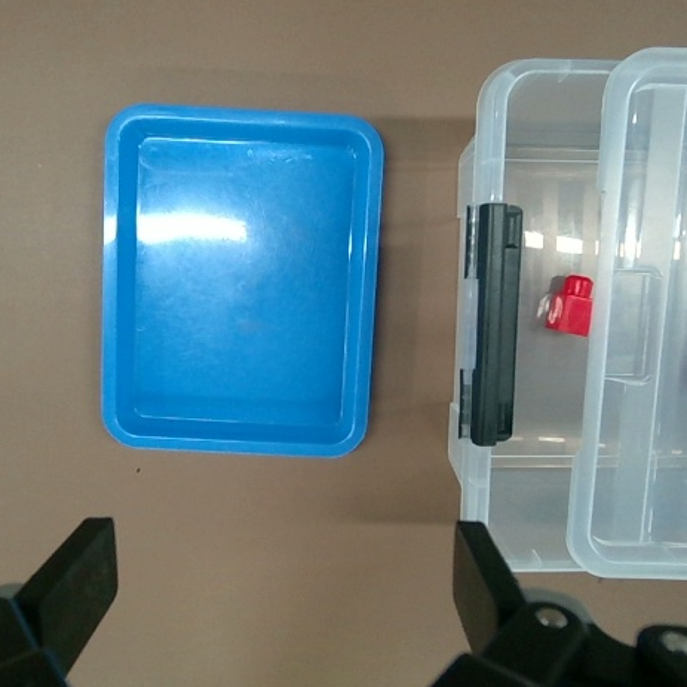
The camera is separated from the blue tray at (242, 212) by 58 cm.
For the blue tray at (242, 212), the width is 26 cm.
